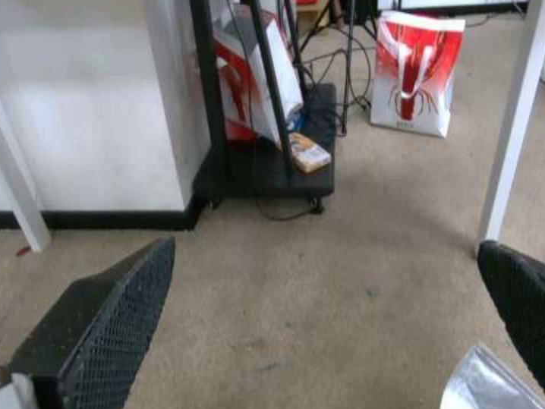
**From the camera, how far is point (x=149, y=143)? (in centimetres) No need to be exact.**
100 cm

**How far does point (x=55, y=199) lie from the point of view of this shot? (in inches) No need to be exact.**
44 in

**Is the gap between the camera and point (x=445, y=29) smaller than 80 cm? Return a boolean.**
False

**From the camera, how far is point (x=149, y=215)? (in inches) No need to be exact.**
43 in

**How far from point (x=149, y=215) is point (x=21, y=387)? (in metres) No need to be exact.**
1.07 m

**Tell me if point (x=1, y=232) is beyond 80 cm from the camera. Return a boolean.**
True

